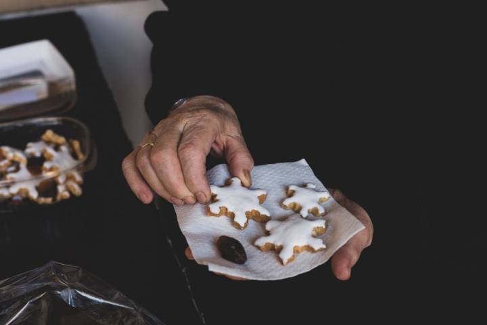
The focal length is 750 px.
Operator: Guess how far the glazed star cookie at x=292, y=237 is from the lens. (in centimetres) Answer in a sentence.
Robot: The glazed star cookie at x=292, y=237 is at a depth of 67.7 cm.
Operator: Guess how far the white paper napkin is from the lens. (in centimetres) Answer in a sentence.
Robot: The white paper napkin is at a depth of 67.6 cm.
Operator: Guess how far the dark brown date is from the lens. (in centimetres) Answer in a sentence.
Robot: The dark brown date is at a depth of 65.9 cm.
